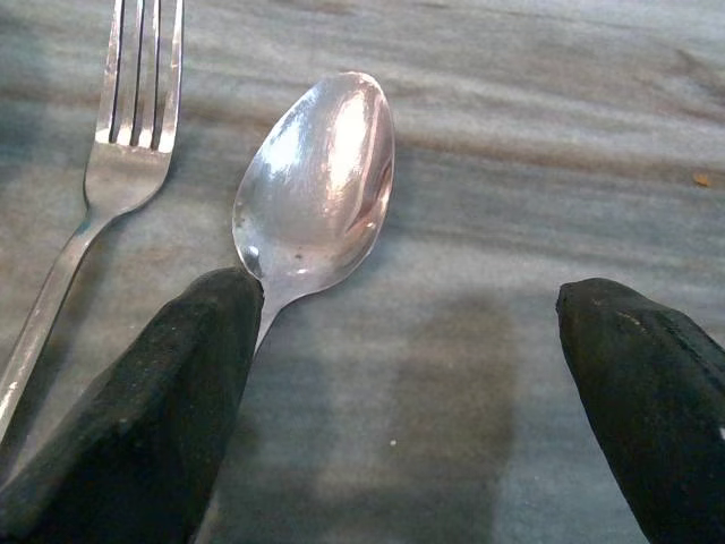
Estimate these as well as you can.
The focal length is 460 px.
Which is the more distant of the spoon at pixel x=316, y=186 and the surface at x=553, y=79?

The surface at x=553, y=79 is further.

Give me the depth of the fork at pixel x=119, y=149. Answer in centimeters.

Roughly 12.6 cm from the viewpoint.

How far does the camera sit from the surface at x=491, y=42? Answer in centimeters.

Close to 17.9 cm.

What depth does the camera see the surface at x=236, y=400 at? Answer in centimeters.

It's roughly 8.3 cm from the lens.

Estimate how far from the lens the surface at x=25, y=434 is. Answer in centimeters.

The depth is 9.1 cm.

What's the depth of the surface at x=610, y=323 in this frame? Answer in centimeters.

Approximately 8.1 cm.

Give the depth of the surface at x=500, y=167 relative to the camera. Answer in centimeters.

The depth is 14.4 cm.

